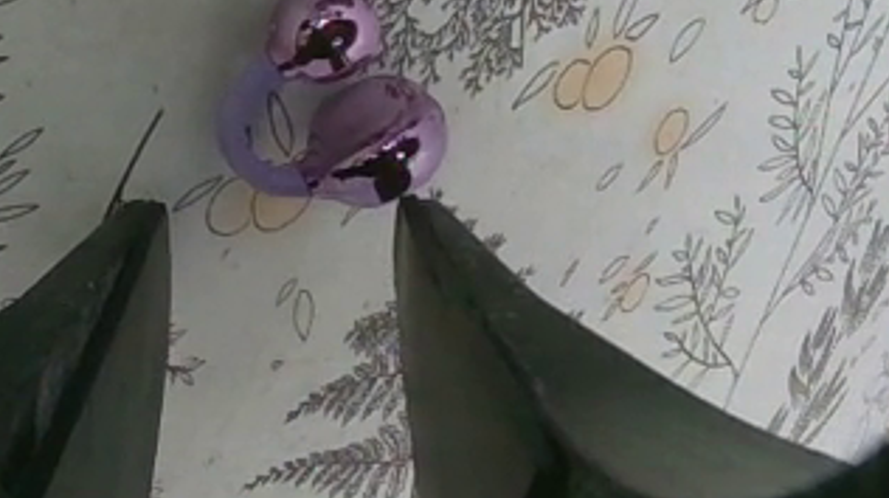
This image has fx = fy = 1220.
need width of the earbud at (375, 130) I'd estimate 2.1 cm.
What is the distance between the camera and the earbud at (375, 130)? Depth: 15.1 cm.
